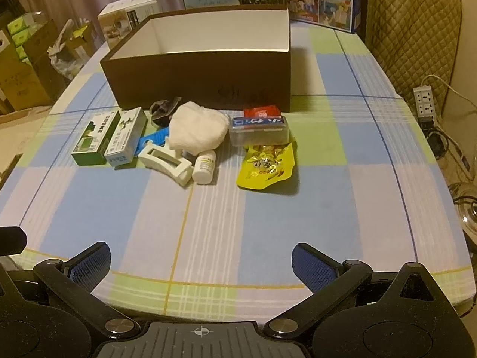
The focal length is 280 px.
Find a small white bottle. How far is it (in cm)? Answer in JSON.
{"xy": [205, 167], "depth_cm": 37.7}
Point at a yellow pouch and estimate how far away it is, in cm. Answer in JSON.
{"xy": [267, 164], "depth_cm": 37.2}
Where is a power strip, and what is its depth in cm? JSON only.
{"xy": [424, 101], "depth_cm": 71.5}
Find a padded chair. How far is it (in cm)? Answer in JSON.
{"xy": [411, 31], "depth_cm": 61.9}
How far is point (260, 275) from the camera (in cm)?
29.3
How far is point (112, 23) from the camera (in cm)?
69.3
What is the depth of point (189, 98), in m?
0.490
